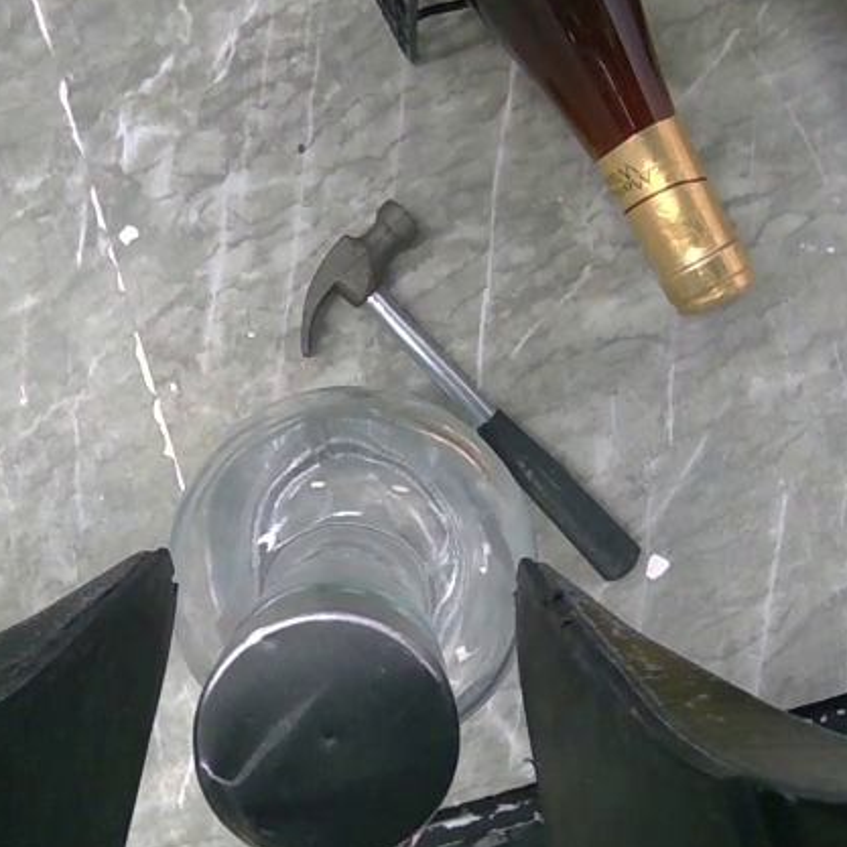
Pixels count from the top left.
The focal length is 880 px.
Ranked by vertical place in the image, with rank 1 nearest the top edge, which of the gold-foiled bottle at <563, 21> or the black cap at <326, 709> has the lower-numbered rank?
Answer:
the gold-foiled bottle
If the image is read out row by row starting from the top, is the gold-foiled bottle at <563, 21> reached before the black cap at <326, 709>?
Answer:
yes
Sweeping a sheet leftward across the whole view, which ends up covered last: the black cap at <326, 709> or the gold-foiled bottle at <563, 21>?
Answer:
the black cap
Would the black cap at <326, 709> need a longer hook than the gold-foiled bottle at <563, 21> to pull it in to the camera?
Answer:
no
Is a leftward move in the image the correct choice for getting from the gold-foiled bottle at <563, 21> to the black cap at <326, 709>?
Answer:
yes
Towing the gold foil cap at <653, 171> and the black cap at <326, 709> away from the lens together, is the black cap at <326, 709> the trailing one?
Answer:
yes
